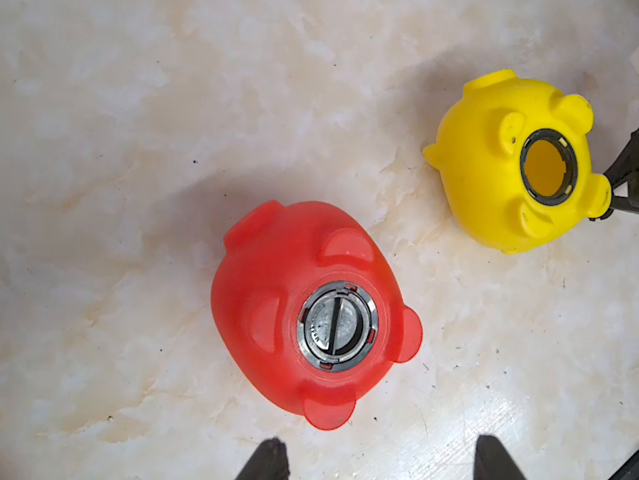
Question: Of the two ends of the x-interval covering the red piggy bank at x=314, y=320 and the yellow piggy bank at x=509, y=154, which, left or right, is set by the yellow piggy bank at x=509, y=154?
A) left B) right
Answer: B

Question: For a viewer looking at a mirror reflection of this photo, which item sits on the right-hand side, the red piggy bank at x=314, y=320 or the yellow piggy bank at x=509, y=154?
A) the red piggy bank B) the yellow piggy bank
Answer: A

